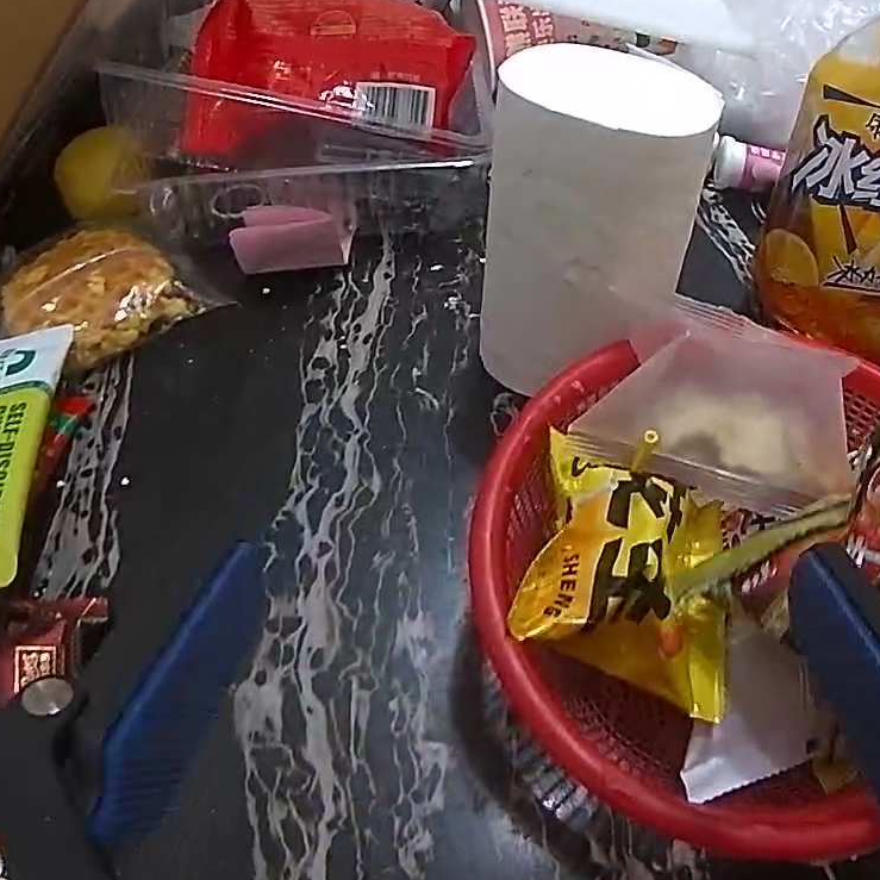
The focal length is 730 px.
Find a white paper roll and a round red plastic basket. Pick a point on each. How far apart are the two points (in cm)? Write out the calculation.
White paper roll: pixel (605, 138), depth ≈ 21.1 cm
Round red plastic basket: pixel (771, 827), depth ≈ 13.5 cm
Offset in the image plane ≈ 17.6 cm
Depth offset = 21.1 - 13.5 = 7.6 cm
Straight-line distance = √(offset in the image plane² + depth offset²) = √(17.6² + 7.6²) = 19.2 cm
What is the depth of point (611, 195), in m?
0.224
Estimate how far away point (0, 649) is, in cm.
17.8
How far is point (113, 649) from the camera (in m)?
0.076
